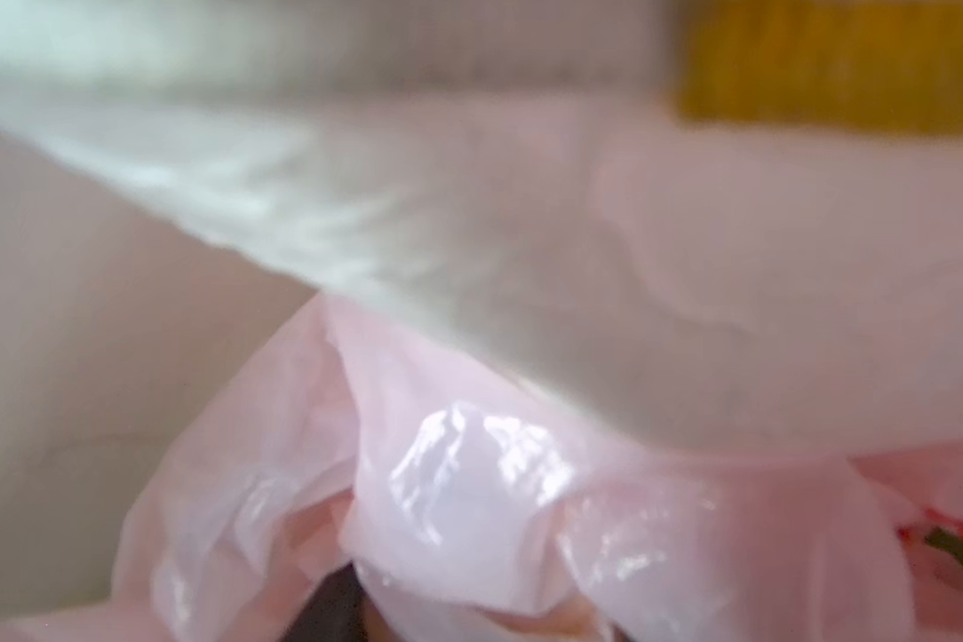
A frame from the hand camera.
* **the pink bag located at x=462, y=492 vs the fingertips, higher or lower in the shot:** Higher.
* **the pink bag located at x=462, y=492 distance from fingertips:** 2.4 cm.
